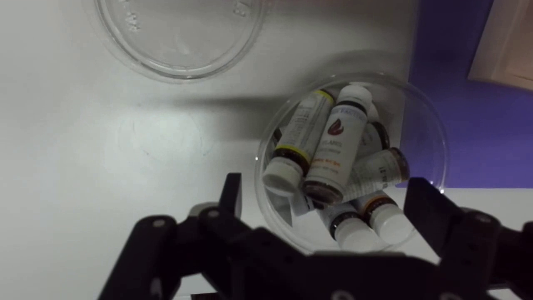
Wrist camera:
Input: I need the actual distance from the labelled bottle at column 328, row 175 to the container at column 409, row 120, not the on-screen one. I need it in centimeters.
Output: 12.3 cm.
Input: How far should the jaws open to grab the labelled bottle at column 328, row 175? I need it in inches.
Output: 0.9 in.
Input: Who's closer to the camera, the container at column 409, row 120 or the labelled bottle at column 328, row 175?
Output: The labelled bottle.
